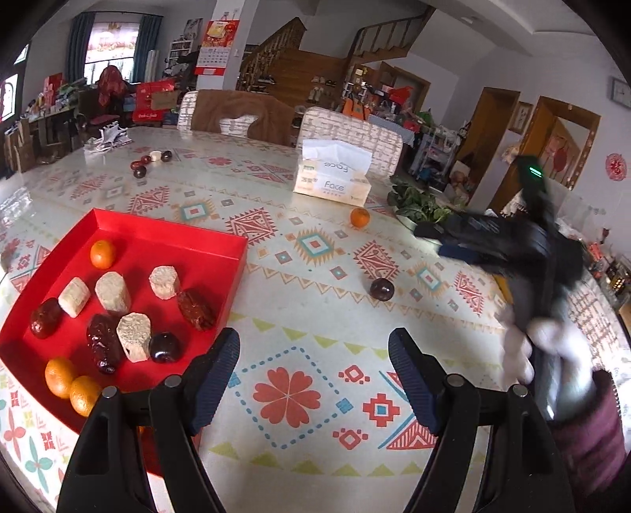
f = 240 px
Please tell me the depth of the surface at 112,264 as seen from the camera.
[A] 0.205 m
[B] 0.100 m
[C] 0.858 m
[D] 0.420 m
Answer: [A]
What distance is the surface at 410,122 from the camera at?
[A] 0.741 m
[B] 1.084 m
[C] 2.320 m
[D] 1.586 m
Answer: [C]
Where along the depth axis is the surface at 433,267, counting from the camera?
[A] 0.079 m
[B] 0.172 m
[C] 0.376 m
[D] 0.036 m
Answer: [C]
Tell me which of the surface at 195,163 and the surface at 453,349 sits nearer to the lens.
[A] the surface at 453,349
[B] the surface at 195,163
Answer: [A]
